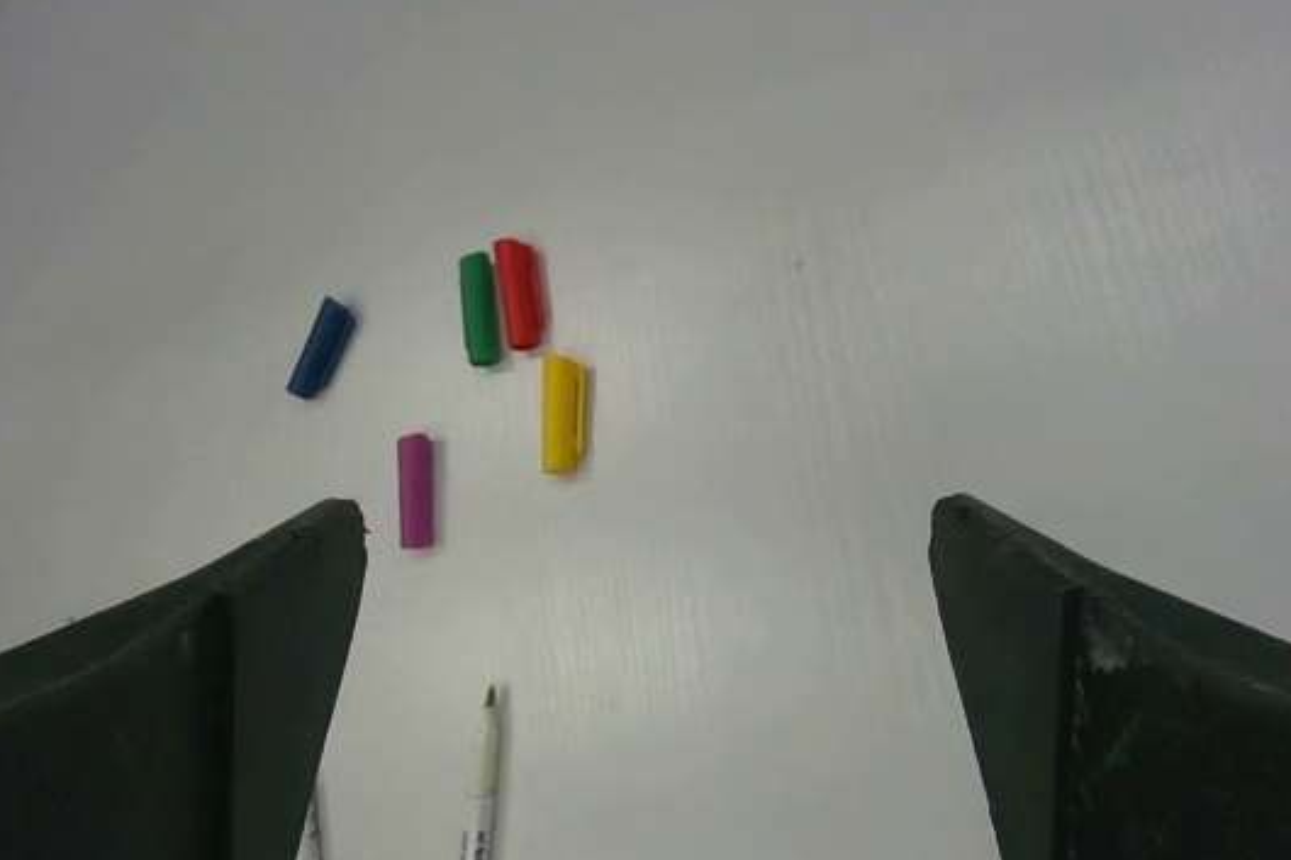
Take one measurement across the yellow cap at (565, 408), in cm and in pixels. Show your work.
True span ≈ 4.0 cm
Edge pixels: (565, 356), (565, 473)
Span in pixels = 473 − 356 = 117 px
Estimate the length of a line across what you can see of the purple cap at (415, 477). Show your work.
True span ≈ 4.1 cm
Edge pixels: (415, 434), (415, 546)
Span in pixels = 546 − 434 = 112 px
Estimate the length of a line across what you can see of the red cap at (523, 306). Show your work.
True span ≈ 4.1 cm
Edge pixels: (514, 240), (529, 348)
Span in pixels = √((529 − 514)² + (348 − 240)²) = 109 px
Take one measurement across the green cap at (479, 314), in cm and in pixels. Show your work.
True span ≈ 4.3 cm
Edge pixels: (473, 254), (485, 366)
Span in pixels = √((485 − 473)² + (366 − 254)²) = 113 px
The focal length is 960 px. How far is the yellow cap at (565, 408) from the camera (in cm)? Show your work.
Distance from the camera = focal length × true span / span in pixels = 960 × 4.0 / 117 = 32.8 cm
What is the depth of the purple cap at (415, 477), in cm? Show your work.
Distance from the camera = focal length × true span / span in pixels = 960 × 4.1 / 112 = 35.1 cm
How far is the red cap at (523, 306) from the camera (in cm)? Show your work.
Distance from the camera = focal length × true span / span in pixels = 960 × 4.1 / 109 = 36.1 cm
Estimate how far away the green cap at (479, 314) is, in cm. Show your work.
Distance from the camera = focal length × true span / span in pixels = 960 × 4.3 / 113 = 36.5 cm
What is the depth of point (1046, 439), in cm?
26.8
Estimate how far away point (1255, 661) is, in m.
0.082
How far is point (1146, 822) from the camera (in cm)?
8.6
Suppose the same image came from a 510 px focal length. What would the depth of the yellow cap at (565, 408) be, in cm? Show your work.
Distance from the camera = focal length × true span / span in pixels = 510 × 4.0 / 117 = 17.4 cm
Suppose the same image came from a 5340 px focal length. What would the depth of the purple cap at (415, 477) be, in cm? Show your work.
Distance from the camera = focal length × true span / span in pixels = 5340 × 4.1 / 112 = 195.5 cm
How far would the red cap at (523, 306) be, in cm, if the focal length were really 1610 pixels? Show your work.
Distance from the camera = focal length × true span / span in pixels = 1610 × 4.1 / 109 = 60.6 cm
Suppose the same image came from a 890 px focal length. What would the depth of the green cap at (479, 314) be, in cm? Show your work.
Distance from the camera = focal length × true span / span in pixels = 890 × 4.3 / 113 = 33.9 cm
